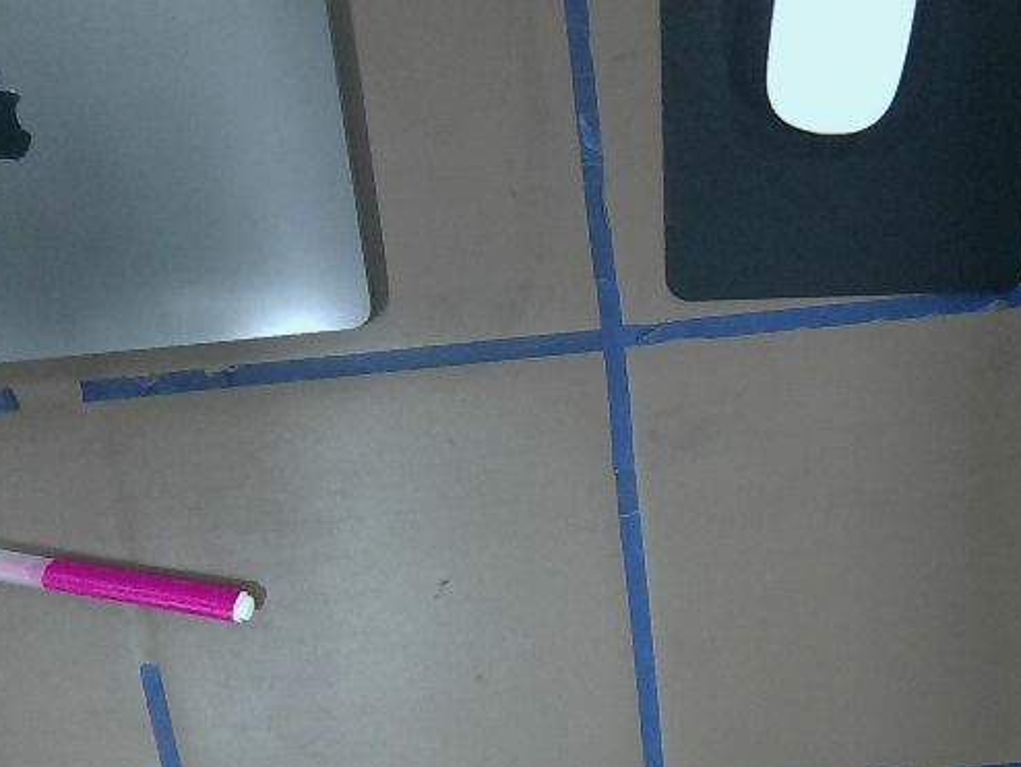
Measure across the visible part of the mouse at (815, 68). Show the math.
Real span ≈ 5.9 cm
Opposite edges: (767, 68), (904, 68)
Span in pixels = 904 − 767 = 137 px
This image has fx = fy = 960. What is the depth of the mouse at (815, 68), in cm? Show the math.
Depth = focal length × real span / span in pixels = 960 × 5.9 / 137 = 41.3 cm
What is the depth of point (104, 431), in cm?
45.4
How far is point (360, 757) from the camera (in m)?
0.49
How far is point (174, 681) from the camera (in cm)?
48.2
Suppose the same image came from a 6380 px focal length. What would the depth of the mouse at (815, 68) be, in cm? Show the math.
Depth = focal length × real span / span in pixels = 6380 × 5.9 / 137 = 274.8 cm
